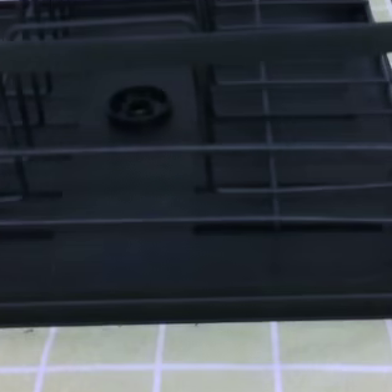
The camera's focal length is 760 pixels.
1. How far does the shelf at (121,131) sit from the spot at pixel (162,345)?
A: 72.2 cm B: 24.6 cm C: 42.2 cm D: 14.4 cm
D
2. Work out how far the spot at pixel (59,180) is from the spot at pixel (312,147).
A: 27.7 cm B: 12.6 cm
B
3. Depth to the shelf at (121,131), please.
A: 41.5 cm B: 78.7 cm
A
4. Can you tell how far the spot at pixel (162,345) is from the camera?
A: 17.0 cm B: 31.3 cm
B
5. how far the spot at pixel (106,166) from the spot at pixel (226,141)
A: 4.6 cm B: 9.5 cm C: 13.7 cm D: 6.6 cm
D
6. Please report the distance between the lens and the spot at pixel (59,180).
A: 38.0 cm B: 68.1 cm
A
